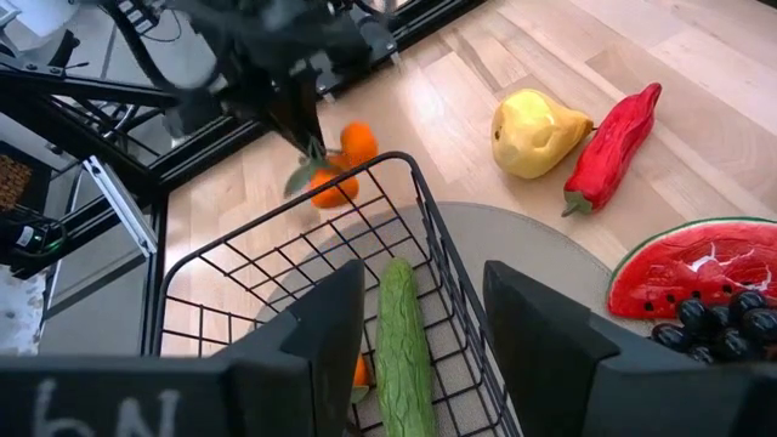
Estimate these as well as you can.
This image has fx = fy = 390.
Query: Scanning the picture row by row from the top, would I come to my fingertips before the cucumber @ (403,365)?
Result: yes
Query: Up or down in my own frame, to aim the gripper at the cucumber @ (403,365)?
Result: down
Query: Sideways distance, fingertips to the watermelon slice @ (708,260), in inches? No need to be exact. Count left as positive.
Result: -8
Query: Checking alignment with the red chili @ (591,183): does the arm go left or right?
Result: right
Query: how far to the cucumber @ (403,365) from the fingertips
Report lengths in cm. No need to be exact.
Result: 21
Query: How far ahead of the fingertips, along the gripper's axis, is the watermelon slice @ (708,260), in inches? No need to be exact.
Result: 5
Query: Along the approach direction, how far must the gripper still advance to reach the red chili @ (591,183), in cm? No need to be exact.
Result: 21
